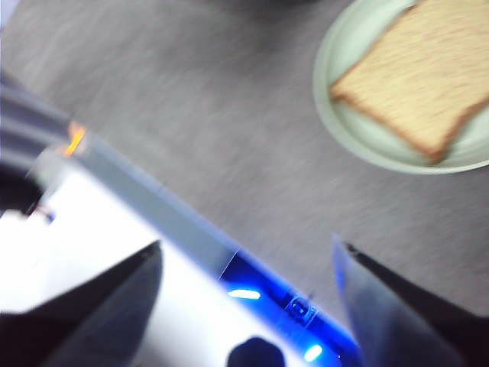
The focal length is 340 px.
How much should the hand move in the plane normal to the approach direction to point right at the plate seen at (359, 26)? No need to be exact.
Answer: Right: 11 centimeters and up: 9 centimeters.
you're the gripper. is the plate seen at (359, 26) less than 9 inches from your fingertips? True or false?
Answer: False.
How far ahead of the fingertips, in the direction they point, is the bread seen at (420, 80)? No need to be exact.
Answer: 20 centimeters.
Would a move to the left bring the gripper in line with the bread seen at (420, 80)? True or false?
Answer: False.
